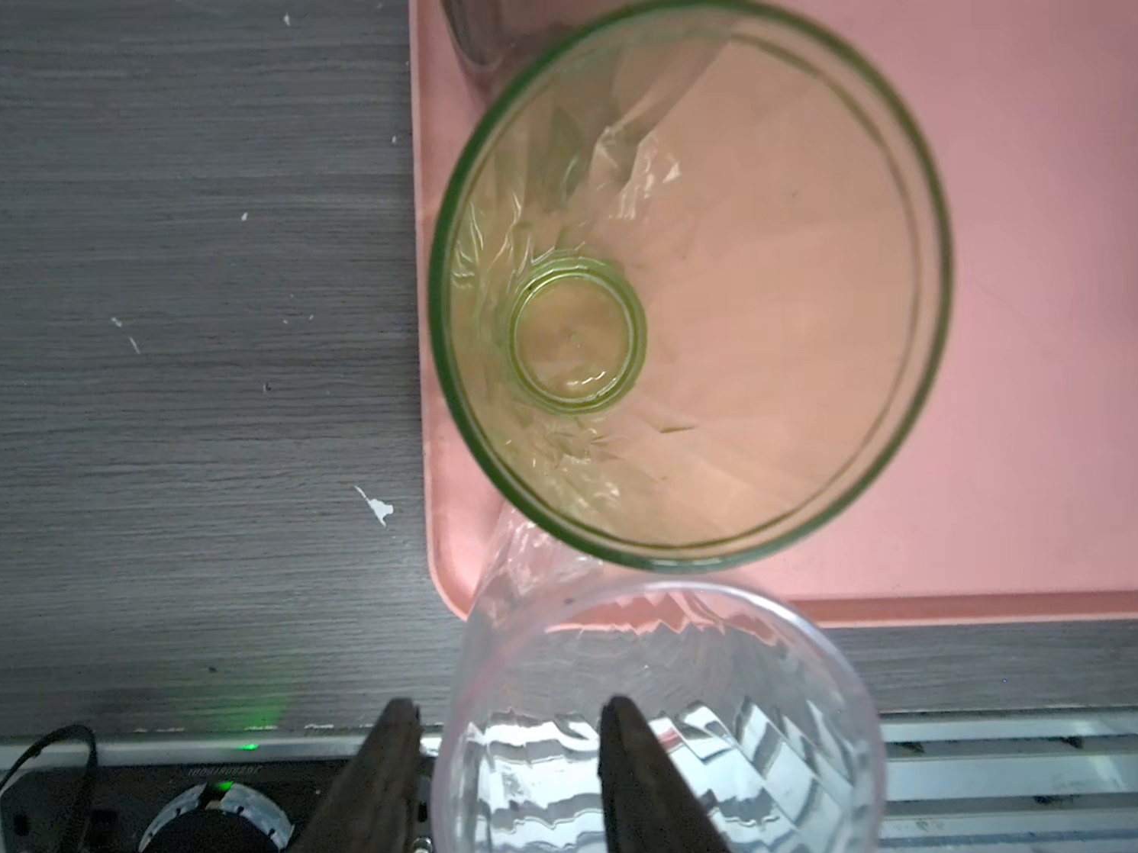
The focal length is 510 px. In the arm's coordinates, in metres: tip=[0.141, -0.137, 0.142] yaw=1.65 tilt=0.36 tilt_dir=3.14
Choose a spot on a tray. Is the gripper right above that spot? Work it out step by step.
Tray: pixel (1044, 503)
Where the gripper would land: (490, 527)
Error right in the picture ~ 0.252 m
Error up in the picture ~ 0.007 m
Picture right, in the arm's axes = (cos(yaw), sin(yaw)) = (cos(1.65), sin(1.65)) = (-0.079, 0.997)
Picture up, in the arm's axes = (-sin(yaw), cos(yaw)) = (-0.997, -0.079)
Move = error right * picture right + error up * picture up = 0.252 * (-0.079, 0.997) + 0.007 * (-0.997, -0.079) = (-0.027, 0.251) m
New position = tip + move = (0.141, -0.137) + (-0.027, 0.251) = (0.114, 0.114) m
Distance to move = sqrt((-0.027)**2 + 0.251**2) = 0.252 m
Lined up (within 0.02 m)? 0.252 >= 0.02, so no
